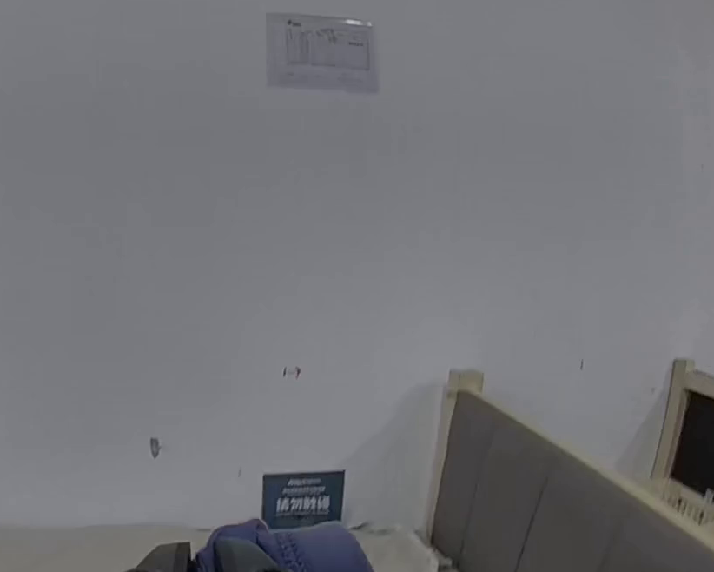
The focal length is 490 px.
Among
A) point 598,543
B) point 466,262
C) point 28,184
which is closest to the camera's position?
point 598,543

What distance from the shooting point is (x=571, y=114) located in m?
1.119

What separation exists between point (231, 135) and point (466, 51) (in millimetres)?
555

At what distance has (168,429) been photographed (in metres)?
0.881

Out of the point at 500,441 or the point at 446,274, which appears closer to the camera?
the point at 500,441

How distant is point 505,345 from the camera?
1.099 m

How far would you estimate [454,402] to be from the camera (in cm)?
98.1

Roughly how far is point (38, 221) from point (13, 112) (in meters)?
0.229

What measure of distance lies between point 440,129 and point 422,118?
0.045 meters

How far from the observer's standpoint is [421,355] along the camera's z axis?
3.396 ft

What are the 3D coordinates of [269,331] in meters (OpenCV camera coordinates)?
(-0.166, 0.087, 0.932)

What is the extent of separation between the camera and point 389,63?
974mm

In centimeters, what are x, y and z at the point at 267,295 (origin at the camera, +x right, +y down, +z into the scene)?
(-16.8, 1.7, 92.6)

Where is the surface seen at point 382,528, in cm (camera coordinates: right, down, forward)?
(7.5, 49.3, 94.9)

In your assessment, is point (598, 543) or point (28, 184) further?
point (28, 184)

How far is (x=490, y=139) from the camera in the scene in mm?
1053

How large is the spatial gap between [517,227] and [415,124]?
31.5 cm

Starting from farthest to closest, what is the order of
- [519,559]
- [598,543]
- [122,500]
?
[122,500]
[519,559]
[598,543]

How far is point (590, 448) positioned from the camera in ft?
3.993

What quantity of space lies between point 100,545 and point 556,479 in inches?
31.65

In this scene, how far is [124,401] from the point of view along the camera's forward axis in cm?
85.1

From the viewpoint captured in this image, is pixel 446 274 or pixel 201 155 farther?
pixel 446 274

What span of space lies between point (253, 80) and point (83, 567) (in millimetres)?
967
